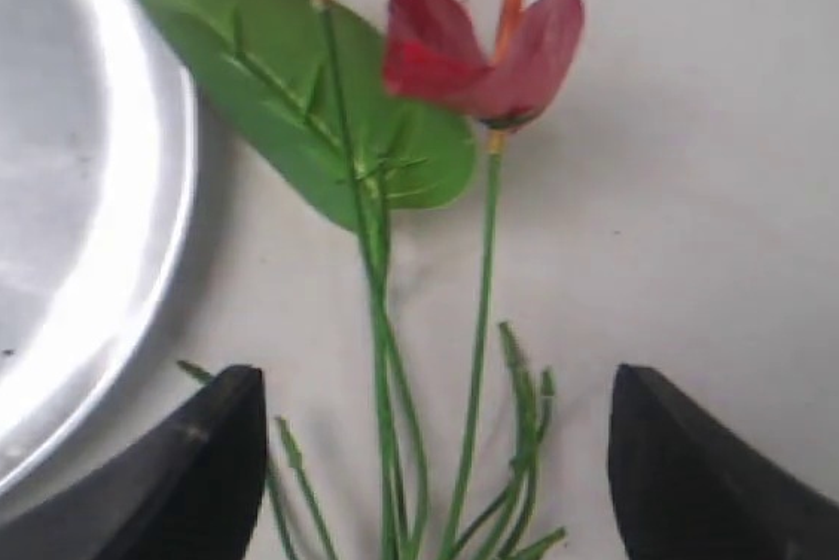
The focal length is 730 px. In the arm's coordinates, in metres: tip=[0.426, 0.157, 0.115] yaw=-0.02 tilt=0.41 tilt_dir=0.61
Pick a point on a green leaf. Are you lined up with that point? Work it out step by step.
Green leaf: at (244, 30)
Where the gripper would land: (302, 267)
Error right in the image ≈ -0.022 m
Error up in the image ≈ 0.070 m
Image right, in the arm's axes = (cos(yaw), sin(yaw)) = (cos(-0.02), sin(-0.02)) = (1.000, -0.020)
Image up, in the arm's axes = (-sin(yaw), cos(yaw)) = (0.020, 1.000)
Move = error right × image right + error up × image up = -0.022 × (1.000, -0.020) + 0.070 × (0.020, 1.000) = (-0.021, 0.070) m
Target = tip + move = (0.426, 0.157) + (-0.021, 0.070) = (0.405, 0.227) m
Distance to move = √((-0.021)² + 0.070²) = 0.073 m
Lined up (within 0.02 m)? 0.073 ≥ 0.02, so no
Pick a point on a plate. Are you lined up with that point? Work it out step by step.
Plate: at (82, 100)
Where the gripper would land: (302, 267)
Error right in the image ≈ -0.064 m
Error up in the image ≈ 0.053 m
Image right, in the arm's axes = (cos(yaw), sin(yaw)) = (cos(-0.02), sin(-0.02)) = (1.000, -0.020)
Image up, in the arm's axes = (-sin(yaw), cos(yaw)) = (0.020, 1.000)
Move = error right × image right + error up × image up = -0.064 × (1.000, -0.020) + 0.053 × (0.020, 1.000) = (-0.063, 0.054) m
Target = tip + move = (0.426, 0.157) + (-0.063, 0.054) = (0.363, 0.211) m
Distance to move = √((-0.063)² + 0.054²) = 0.083 m
Lined up (within 0.02 m)? 0.083 ≥ 0.02, so no
